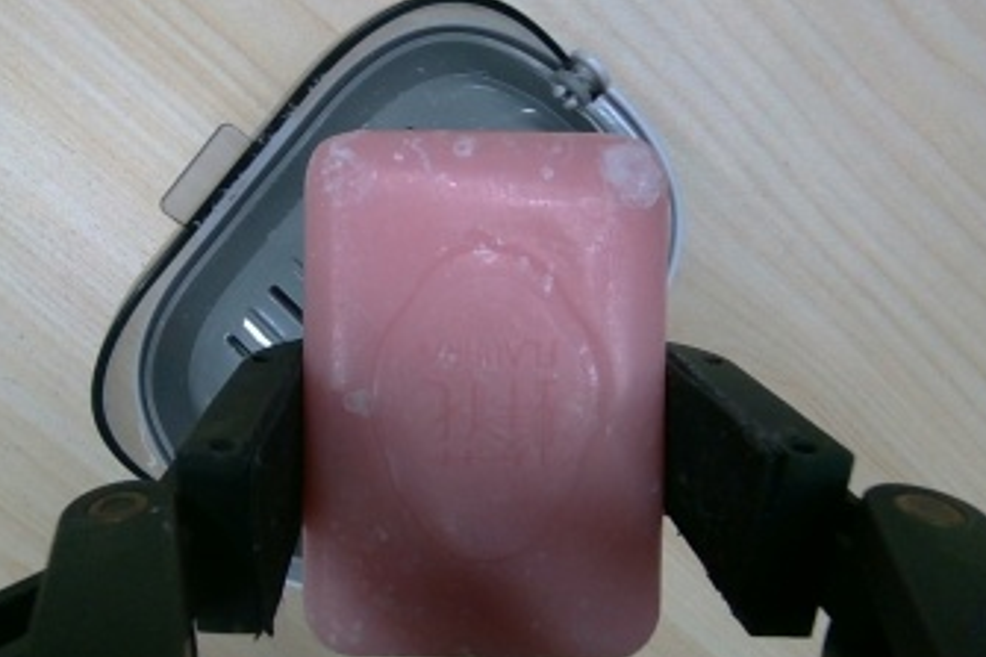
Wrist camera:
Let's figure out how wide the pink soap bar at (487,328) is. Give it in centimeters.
Close to 4.8 centimeters.
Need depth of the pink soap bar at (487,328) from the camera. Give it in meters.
Depth: 0.084 meters.
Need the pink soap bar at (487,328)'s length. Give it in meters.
About 0.072 meters, I think.
